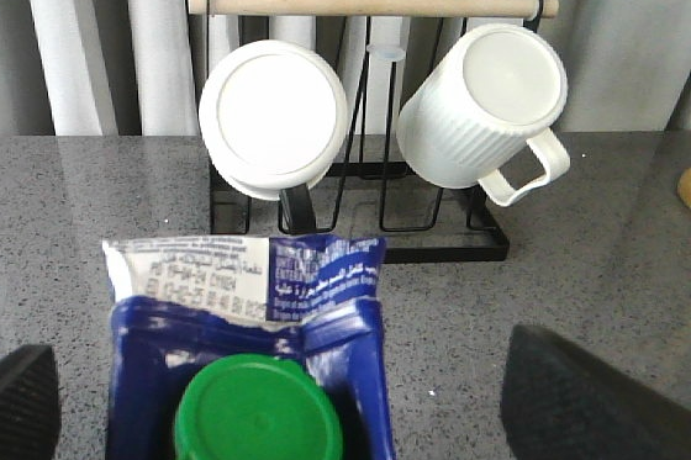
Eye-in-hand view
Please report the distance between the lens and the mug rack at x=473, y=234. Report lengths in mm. About 479 millimeters.
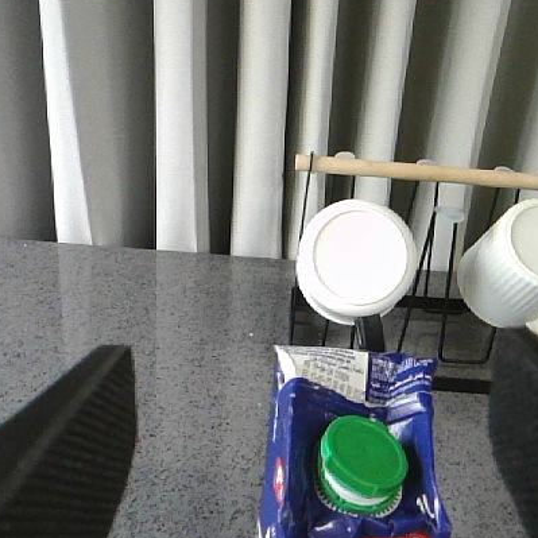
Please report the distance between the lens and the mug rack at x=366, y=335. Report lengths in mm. About 484 millimeters.
